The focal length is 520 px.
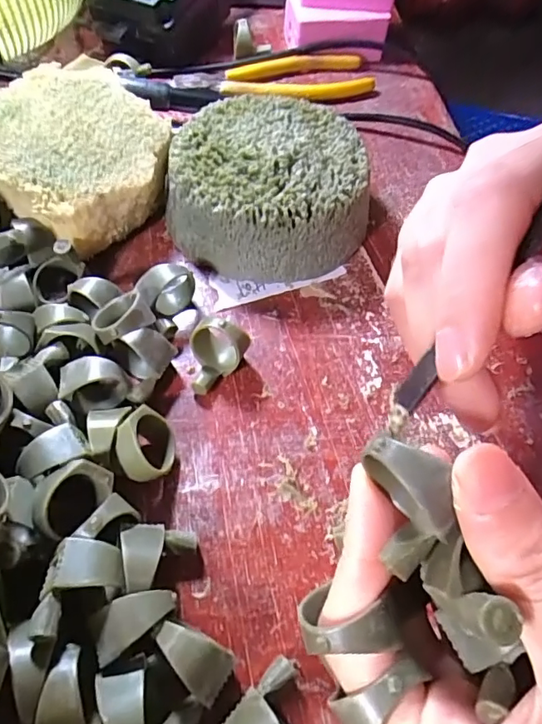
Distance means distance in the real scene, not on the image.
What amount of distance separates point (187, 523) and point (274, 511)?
0.034m

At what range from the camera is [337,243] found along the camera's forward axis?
10.22 inches

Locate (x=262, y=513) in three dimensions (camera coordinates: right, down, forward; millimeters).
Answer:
(-3, 59, 205)

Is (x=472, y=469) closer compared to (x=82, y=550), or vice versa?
(x=472, y=469)

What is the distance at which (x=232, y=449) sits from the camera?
0.715 feet

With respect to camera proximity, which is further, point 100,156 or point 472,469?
point 100,156

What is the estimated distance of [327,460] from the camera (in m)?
0.217

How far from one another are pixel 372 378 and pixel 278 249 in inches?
2.99

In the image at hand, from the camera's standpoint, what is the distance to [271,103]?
27.2 cm

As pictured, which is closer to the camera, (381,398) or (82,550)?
(82,550)

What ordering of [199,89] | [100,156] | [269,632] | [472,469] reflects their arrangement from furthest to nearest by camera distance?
1. [199,89]
2. [100,156]
3. [269,632]
4. [472,469]

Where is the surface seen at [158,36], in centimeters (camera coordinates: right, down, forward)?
(-7.8, -22.5, 34.2)

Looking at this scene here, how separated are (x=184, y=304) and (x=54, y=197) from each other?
78 mm

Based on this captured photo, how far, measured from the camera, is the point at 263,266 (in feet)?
0.837

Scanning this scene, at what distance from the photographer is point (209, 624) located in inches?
7.23

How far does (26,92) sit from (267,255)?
0.165 metres

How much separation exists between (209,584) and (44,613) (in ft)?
0.186

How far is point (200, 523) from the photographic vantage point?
0.660ft

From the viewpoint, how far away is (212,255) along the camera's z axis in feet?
0.844

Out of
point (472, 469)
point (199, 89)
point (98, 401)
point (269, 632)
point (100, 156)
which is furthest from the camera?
point (199, 89)

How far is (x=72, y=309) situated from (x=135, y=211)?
0.067 metres

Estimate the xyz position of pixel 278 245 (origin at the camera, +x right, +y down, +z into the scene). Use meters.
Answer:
(0.004, -0.056, 0.245)

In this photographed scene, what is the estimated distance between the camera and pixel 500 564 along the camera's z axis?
4.29 inches
